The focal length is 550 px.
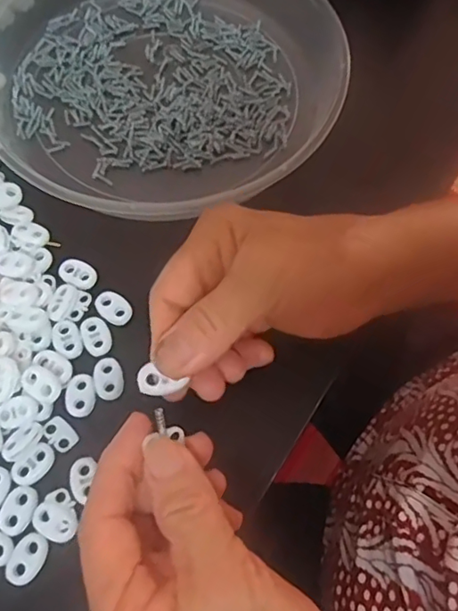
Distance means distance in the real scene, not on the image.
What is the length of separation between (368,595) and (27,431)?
215mm

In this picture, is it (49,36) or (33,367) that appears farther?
(49,36)

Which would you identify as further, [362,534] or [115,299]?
[362,534]

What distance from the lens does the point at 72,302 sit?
1.022 ft

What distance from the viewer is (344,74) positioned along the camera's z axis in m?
0.338

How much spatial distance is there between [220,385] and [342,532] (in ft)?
0.613

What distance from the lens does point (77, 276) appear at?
1.039 feet

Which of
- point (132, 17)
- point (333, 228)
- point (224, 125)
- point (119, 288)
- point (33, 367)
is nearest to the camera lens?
point (333, 228)

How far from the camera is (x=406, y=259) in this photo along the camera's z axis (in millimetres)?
247

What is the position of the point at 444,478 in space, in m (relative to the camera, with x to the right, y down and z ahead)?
(0.123, 0.098, 0.315)

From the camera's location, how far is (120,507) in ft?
0.655

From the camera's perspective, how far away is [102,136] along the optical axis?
1.168 feet

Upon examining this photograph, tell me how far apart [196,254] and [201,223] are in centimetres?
1.7

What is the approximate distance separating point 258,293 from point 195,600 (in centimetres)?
11.1

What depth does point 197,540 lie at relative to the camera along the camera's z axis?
0.188 meters

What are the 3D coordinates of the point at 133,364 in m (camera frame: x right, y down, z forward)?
(-0.053, 0.032, 0.303)

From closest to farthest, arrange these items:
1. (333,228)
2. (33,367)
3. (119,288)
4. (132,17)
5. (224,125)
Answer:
(333,228)
(33,367)
(119,288)
(224,125)
(132,17)

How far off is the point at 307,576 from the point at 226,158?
353mm

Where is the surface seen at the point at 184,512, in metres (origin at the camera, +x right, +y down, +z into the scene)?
(-0.016, 0.072, 0.195)

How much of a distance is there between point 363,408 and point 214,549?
0.406 metres

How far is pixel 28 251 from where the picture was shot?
1.045ft

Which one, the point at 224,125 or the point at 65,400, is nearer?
the point at 65,400

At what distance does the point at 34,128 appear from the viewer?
0.357 m
